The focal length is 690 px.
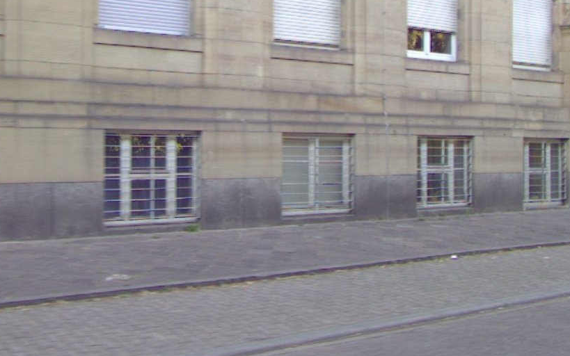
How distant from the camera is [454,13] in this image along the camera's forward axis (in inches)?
596

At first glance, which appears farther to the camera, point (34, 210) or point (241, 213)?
point (241, 213)

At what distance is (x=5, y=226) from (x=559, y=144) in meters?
13.0

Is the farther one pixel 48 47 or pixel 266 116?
pixel 266 116

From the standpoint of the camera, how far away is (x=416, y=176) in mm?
14302

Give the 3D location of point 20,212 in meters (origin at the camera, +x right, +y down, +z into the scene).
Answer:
(-3.66, 0.47, 9.14)

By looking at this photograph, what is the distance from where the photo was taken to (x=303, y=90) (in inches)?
482

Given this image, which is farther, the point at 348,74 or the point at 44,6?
the point at 348,74

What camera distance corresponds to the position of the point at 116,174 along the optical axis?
34.1 feet

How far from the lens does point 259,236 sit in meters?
10.2

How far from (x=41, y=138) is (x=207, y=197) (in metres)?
2.92

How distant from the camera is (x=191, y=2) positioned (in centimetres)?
1096

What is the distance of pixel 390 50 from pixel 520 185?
16.2 feet

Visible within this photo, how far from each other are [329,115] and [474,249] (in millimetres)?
3512

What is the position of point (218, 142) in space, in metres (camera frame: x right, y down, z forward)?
(-1.11, -0.55, 11.09)

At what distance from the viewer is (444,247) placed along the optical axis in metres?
10.3

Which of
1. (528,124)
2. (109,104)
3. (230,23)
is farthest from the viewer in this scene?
(528,124)

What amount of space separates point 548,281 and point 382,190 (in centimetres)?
506

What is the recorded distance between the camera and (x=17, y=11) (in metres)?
9.05

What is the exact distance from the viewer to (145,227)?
10359mm

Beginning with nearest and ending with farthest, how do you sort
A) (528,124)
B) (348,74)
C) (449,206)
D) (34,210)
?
(34,210) < (348,74) < (449,206) < (528,124)

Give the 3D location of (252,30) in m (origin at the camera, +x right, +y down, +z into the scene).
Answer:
(-0.57, -2.39, 11.53)

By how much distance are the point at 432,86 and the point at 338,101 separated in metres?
2.73
